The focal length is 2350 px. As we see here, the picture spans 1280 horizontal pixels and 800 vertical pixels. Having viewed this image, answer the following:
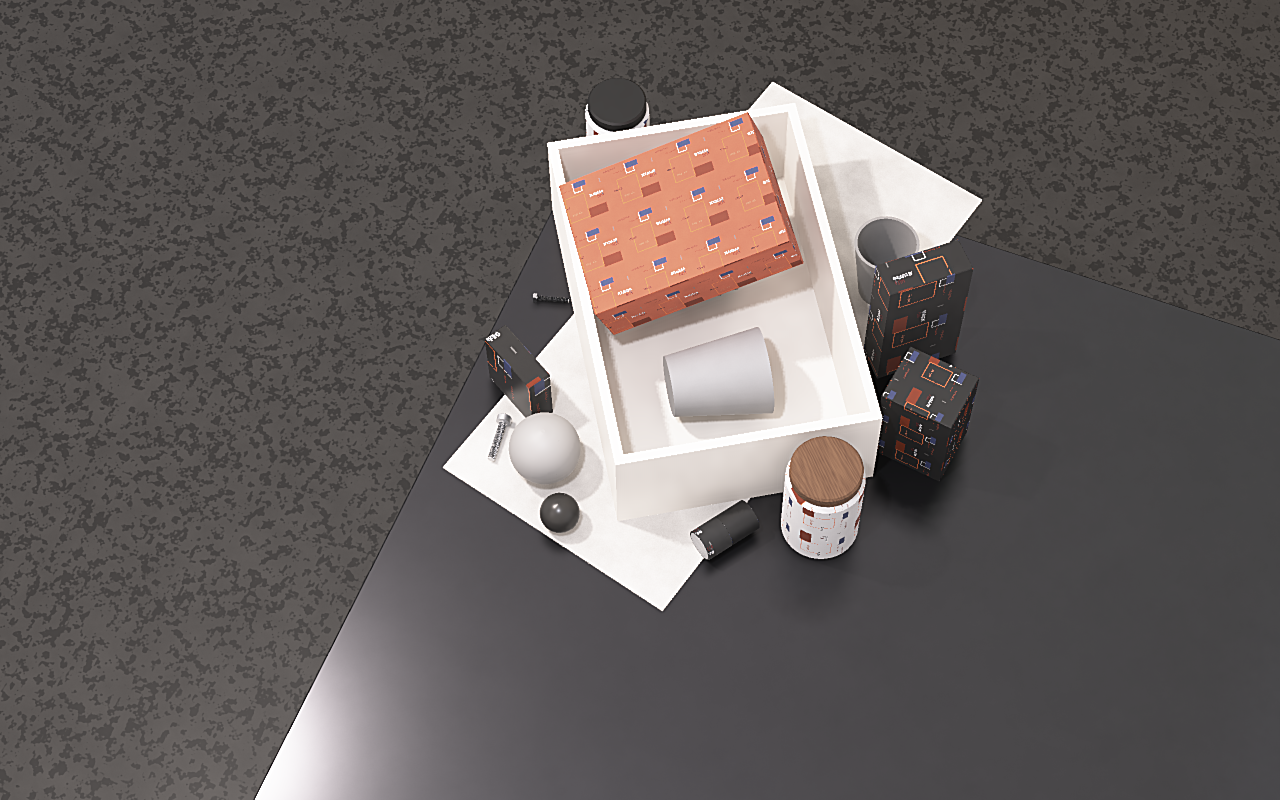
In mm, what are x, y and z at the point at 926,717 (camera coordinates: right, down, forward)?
(272, 301, 2232)

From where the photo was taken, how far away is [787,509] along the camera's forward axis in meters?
2.265

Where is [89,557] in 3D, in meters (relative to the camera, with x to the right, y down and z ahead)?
(-0.735, 0.210, 3.142)

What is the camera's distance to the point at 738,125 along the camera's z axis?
2.331 metres

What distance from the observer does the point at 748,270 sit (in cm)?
231.2

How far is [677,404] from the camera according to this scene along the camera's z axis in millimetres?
2331

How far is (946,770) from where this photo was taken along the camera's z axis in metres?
2.206

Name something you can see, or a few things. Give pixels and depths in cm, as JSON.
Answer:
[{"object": "box", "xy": [680, 224], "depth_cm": 231.5}, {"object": "jar", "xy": [823, 497], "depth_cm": 220.7}]

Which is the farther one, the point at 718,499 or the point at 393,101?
the point at 393,101

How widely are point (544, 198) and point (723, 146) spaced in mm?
1112

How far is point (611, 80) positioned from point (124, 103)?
1.300 meters

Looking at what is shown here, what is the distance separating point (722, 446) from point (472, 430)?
290 millimetres

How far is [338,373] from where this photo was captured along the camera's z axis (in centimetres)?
327.7

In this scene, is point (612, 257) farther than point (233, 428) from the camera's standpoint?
No

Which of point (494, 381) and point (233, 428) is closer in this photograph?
point (494, 381)

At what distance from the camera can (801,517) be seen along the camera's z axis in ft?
7.366

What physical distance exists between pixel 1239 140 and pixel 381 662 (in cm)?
175.9

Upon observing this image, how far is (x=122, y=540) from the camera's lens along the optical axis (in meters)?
3.154
